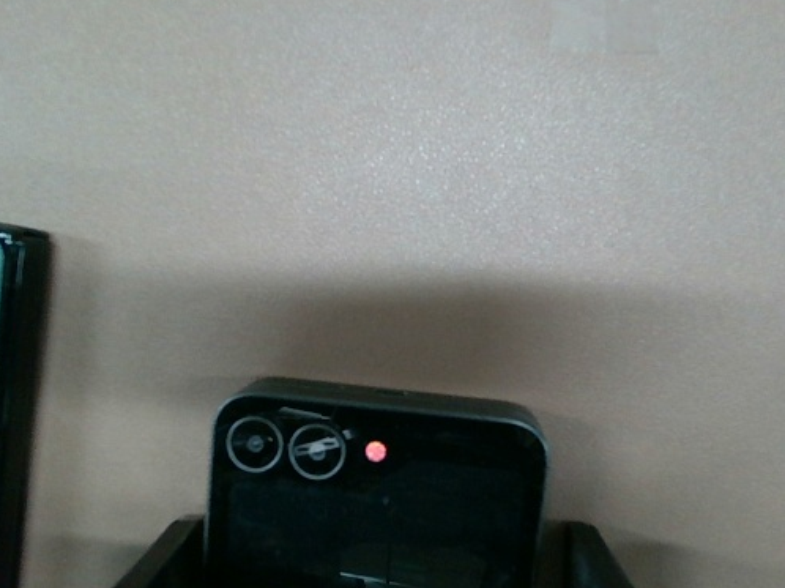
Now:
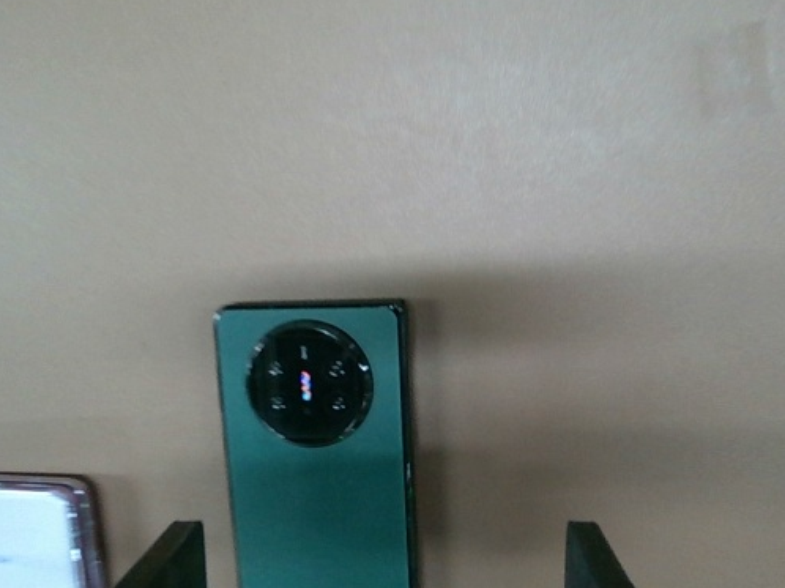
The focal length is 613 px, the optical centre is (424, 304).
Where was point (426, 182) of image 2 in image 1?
[109, 53]
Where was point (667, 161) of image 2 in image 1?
[483, 97]
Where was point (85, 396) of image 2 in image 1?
out of view
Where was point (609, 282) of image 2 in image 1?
[363, 271]
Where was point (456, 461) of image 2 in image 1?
[90, 504]
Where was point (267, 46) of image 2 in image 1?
out of view
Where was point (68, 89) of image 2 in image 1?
out of view
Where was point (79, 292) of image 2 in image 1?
out of view
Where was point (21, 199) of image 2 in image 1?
out of view
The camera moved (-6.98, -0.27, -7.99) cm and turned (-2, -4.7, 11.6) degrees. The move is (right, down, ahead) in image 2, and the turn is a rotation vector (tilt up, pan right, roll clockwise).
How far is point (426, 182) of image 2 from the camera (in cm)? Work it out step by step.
Match in image 1: (109, 53)
Lens distortion: small
Corrected for the turn = (109, 53) rotated by (2, 4.7, -11.6) degrees = (122, 101)
Shift in x = 122 - 426 = -304 px
Pixels from centre = 122 - 424 = -302 px
Depth = (focal length * move right - pixels from centre * move ahead) / shift = (613 * (-6.98) - (-302) * (-7.99)) / (-304) = (-4278.74 - 2412.98) / (-304) = -6691.72 / (-304) = 22.0 cm
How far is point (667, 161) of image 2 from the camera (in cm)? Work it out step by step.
Match in image 1: (483, 97)
Lens distortion: small
Corrected for the turn = (483, 97) rotated by (2, 4.7, -11.6) degrees = (489, 58)
Shift in x = 489 - 667 = -178 px
Pixels from centre = 489 - 424 = 65 px
Depth = (focal length * move right - pixels from centre * move ahead) / shift = (613 * (-6.98) - 65 * (-7.99)) / (-178) = (-4278.74 - (-519.35)) / (-178) = -3759.39 / (-178) = 21.1 cm
